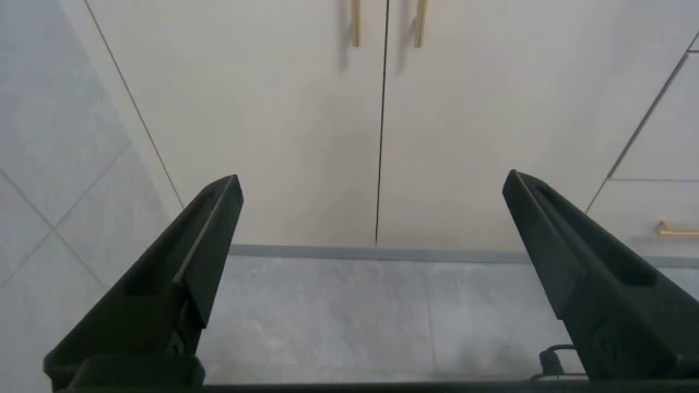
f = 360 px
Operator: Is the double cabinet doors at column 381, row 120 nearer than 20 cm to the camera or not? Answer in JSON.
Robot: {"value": false}
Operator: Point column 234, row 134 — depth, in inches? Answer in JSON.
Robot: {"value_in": 23.5}
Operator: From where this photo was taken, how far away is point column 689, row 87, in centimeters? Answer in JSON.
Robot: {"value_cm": 49.4}
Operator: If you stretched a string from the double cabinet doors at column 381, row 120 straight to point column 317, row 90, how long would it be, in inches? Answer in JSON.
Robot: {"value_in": 4.4}
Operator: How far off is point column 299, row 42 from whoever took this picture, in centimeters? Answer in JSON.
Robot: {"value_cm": 48.3}
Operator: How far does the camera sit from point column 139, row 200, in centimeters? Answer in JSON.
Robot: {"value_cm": 63.7}
